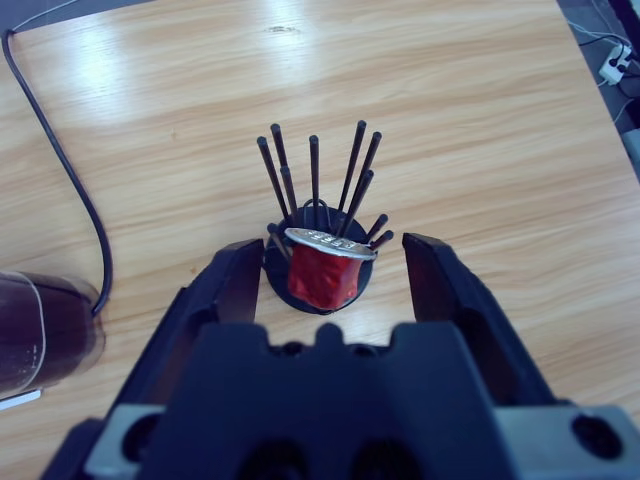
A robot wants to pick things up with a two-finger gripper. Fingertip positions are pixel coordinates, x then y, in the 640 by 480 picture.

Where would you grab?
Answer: [[334, 156], [371, 164]]

